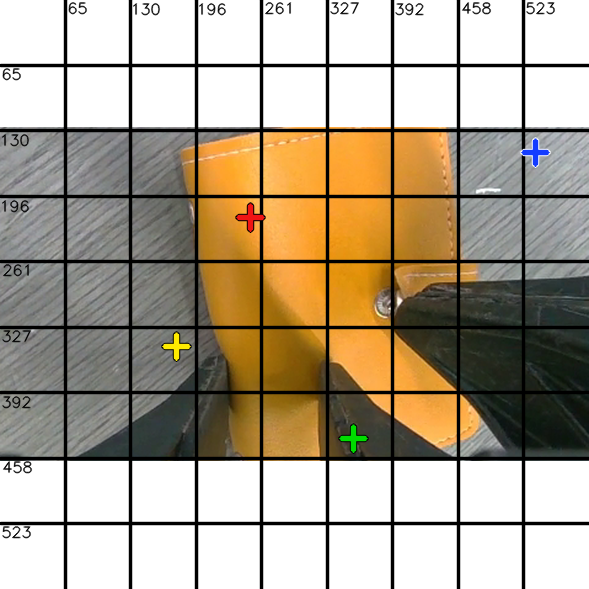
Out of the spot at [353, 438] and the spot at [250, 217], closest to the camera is the spot at [353, 438].
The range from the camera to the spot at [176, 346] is fifteen centimetres.
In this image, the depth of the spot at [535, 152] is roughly eighteen centimetres.
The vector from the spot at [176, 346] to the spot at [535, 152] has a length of thirteen centimetres.
